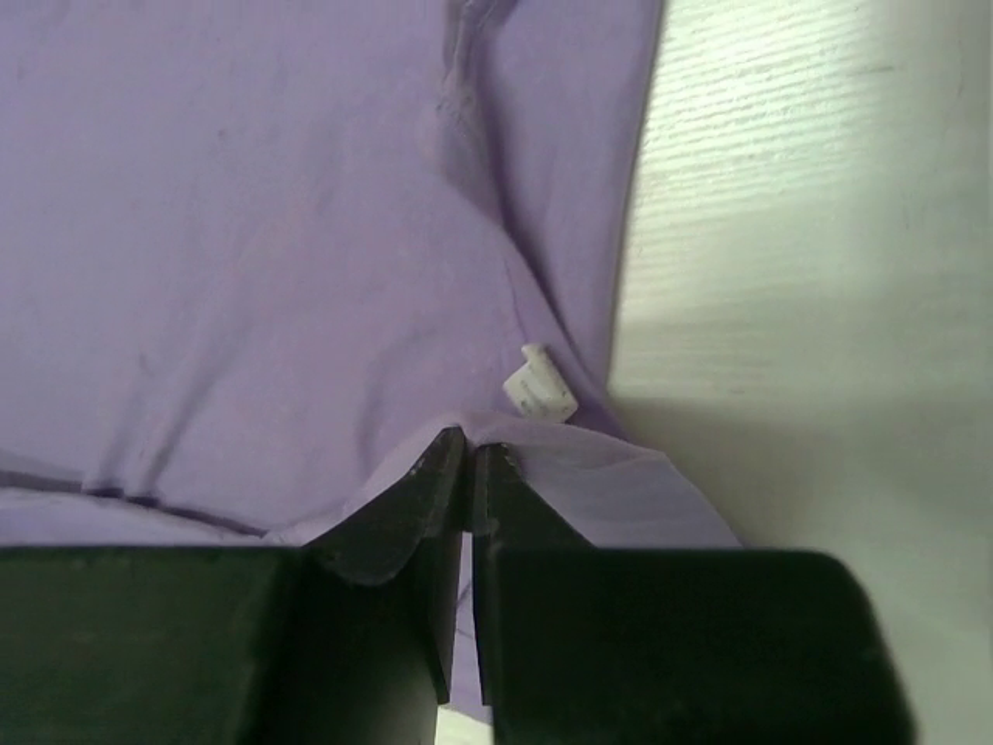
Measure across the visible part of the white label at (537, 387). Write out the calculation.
Physical size ~ 2.0 cm
Edge pixels: (512, 403), (560, 374)
Size in pixels = sqrt((560 - 512)**2 + (403 - 374)**2) = 56 px
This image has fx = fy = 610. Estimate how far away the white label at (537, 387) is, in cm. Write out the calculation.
Depth = focal length * physical size / size in pixels = 610 * 2.0 / 56 = 21.8 cm
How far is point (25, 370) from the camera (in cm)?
38.0
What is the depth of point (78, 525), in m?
0.388
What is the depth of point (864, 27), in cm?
16.1
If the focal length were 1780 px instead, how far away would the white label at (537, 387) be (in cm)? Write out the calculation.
Depth = focal length * physical size / size in pixels = 1780 * 2.0 / 56 = 63.6 cm
